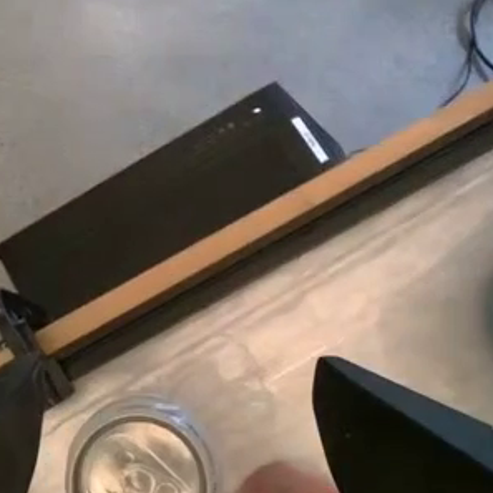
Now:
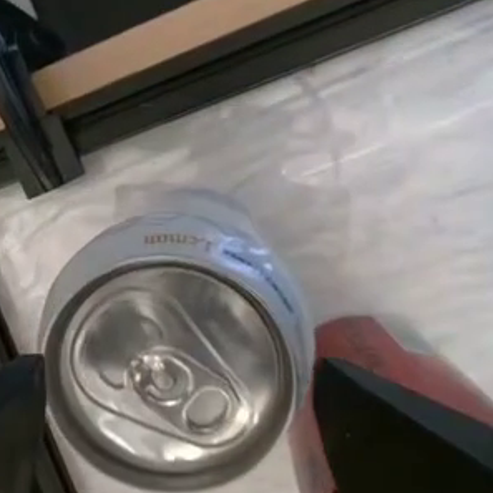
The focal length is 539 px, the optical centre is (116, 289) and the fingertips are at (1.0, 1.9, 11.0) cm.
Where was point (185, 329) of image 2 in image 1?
[147, 455]
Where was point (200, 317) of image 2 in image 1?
[155, 448]
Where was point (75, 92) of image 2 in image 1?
[62, 342]
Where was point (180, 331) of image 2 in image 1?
[145, 456]
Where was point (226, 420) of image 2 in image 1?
out of view
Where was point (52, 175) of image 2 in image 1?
[52, 394]
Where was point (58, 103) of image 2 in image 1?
[53, 350]
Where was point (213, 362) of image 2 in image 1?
[165, 471]
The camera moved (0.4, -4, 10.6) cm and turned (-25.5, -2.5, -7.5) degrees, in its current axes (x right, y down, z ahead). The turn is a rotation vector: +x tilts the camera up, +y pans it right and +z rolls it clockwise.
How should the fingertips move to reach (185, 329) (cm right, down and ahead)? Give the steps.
Match in image 1: (147, 455)
Lens distortion: small
Without the rotation = (147, 455) rotated by (25.5, 2.5, 7.5) degrees = (164, 214)
Shift in y = 214 - 329 = -115 px
Pixels from centre = 214 - 289 = -75 px
Depth = (focal length * move down - pixels from centre * move ahead) / shift = (539 * (-4) - (-75) * 10.6) / (-115) = (-2156 - (-795)) / (-115) = -1361 / (-115) = 11.8 cm
Right of the camera = (x - centre x) * depth / focal length = (185 - 116) * 11.8 / 539 = 1.5 cm
Down from the camera = (y - centre y) * depth / focal length = (329 - 289) * 11.8 / 539 = 0.9 cm
Offset = (right, down, depth) - fingertips = (1.5, 0.9, 11.8) - (1.0, 1.9, 11.0) = (0.5, -1.0, 0.8) cm
Is that point where the fingertips would close? maybe
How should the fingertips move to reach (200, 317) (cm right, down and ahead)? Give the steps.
Match in image 1: (155, 448)
Lens distortion: small
Without the rotation = (155, 448) rotated by (25.5, 2.5, 7.5) degrees = (173, 209)
Shift in y = 209 - 317 = -108 px
Pixels from centre = 209 - 289 = -80 px
Depth = (focal length * move down - pixels from centre * move ahead) / shift = (539 * (-4) - (-80) * 10.6) / (-108) = (-2156 - (-848)) / (-108) = -1308 / (-108) = 12.1 cm
Right of the camera = (x - centre x) * depth / focal length = (200 - 116) * 12.1 / 539 = 1.9 cm
Down from the camera = (y - centre y) * depth / focal length = (317 - 289) * 12.1 / 539 = 0.6 cm
Offset = (right, down, depth) - fingertips = (1.9, 0.6, 12.1) - (1.0, 1.9, 11.0) = (0.9, -1.3, 1.1) cm
Is that point where the fingertips would close? no
